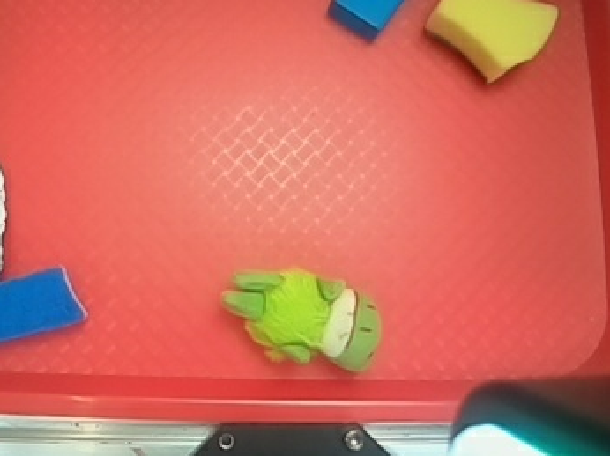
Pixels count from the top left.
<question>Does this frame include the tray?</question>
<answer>yes</answer>
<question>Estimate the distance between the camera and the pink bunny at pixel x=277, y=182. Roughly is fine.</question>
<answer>no pink bunny visible</answer>
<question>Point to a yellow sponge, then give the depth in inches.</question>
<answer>x=490, y=23, 13 inches</answer>
